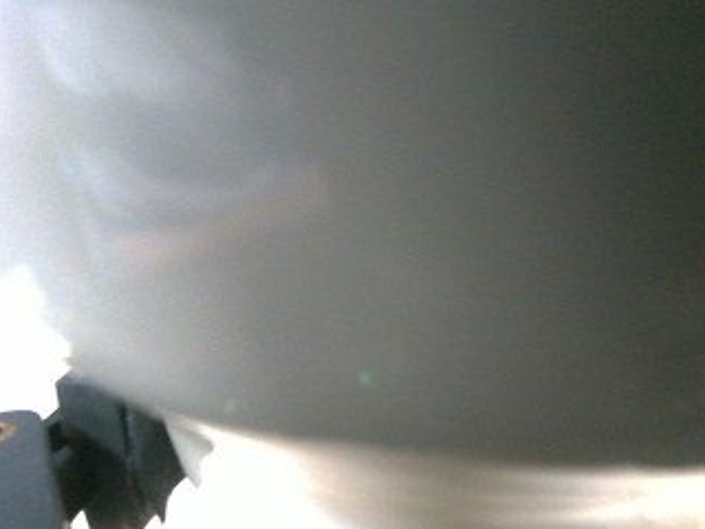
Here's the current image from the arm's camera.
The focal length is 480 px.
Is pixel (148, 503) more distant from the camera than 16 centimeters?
no
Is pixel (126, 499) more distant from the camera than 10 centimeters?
no
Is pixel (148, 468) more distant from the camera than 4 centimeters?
yes
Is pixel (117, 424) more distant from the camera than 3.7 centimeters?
yes
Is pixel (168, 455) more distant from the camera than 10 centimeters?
no
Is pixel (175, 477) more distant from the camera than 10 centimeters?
no
